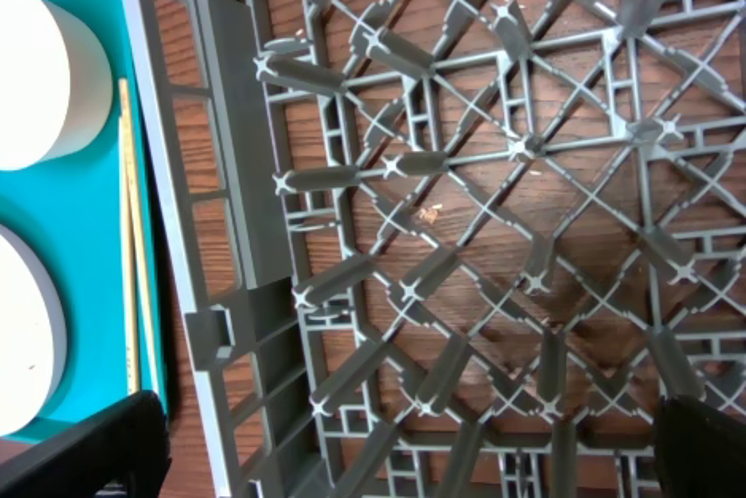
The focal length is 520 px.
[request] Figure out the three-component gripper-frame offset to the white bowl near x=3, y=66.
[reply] I'd say 26 centimetres to the left, 3 centimetres up and 27 centimetres forward.
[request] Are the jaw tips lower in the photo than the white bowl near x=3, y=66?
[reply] Yes.
